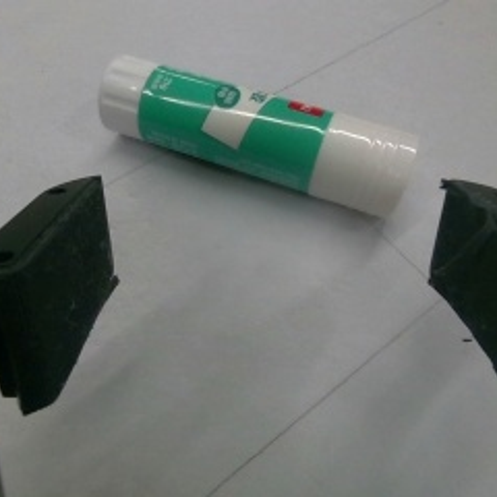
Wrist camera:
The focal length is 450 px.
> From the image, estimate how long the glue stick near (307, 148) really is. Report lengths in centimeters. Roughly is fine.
Roughly 9 cm at its longest.
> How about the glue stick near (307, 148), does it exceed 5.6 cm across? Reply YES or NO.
NO.
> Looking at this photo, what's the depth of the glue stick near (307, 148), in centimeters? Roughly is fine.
About 13 cm.
